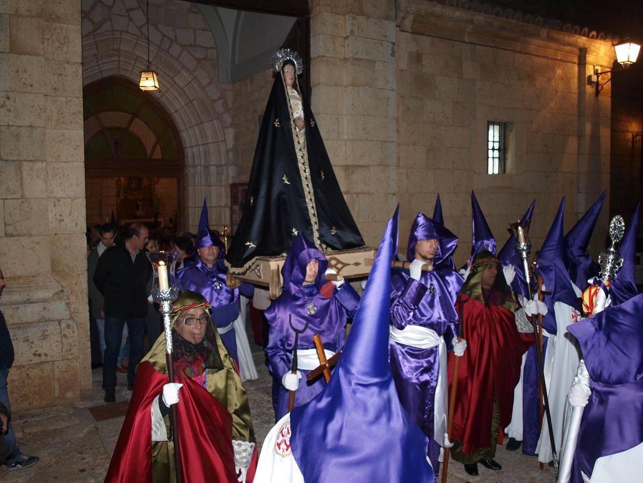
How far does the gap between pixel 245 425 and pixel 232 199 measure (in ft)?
27.8

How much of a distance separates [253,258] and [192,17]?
750 centimetres

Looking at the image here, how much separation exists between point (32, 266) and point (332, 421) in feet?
16.3

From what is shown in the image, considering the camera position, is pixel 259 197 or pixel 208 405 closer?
pixel 208 405

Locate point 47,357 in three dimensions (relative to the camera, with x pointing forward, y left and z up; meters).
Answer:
(5.92, 2.77, -1.17)

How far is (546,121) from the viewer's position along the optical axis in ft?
35.6

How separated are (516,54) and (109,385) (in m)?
8.53

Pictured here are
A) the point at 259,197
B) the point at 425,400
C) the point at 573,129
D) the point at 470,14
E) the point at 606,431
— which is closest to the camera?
the point at 606,431

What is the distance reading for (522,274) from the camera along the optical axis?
17.6 ft

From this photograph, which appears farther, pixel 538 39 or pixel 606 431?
pixel 538 39

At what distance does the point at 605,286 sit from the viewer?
342 cm

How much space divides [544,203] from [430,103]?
330 cm

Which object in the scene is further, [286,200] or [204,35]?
[204,35]

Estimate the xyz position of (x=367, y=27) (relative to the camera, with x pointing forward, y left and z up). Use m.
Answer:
(8.34, -0.66, 3.04)

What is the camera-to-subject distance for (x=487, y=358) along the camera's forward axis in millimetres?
4906

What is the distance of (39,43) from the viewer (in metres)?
6.00

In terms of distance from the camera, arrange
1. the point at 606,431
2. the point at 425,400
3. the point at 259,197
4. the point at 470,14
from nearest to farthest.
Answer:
the point at 606,431, the point at 425,400, the point at 259,197, the point at 470,14

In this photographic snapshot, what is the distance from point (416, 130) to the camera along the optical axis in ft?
30.2

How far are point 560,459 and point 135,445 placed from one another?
227 centimetres

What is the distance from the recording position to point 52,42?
6094 millimetres

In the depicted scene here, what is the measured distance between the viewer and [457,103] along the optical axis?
9625 mm

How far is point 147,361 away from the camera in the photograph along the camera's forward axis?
3215 mm

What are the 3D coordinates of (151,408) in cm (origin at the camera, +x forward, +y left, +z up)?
(310, 90, -88)
